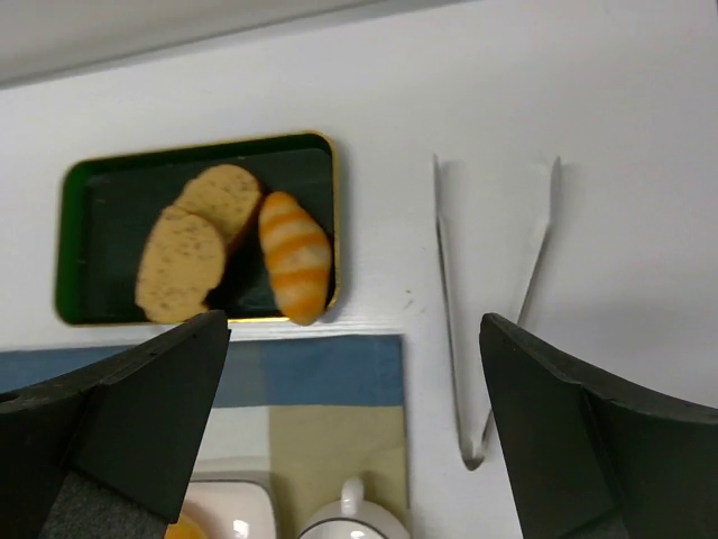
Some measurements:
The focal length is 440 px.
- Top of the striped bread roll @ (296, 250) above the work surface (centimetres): 4.5
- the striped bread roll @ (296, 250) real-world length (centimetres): 12.7
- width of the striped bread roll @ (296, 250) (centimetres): 6.0
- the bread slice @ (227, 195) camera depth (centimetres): 43.2
